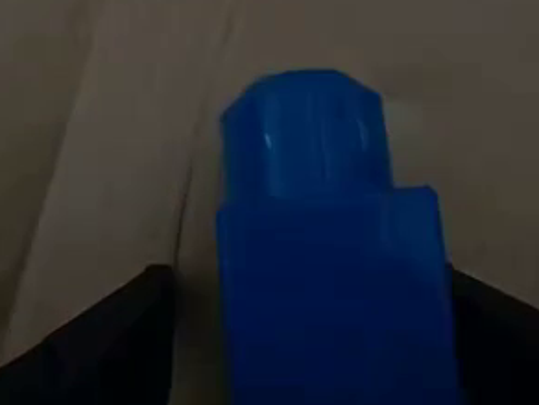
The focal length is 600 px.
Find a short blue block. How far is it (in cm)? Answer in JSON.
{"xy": [336, 291], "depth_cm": 8.0}
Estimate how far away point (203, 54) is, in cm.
11.8
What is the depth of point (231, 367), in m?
0.08
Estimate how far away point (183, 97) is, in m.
0.12
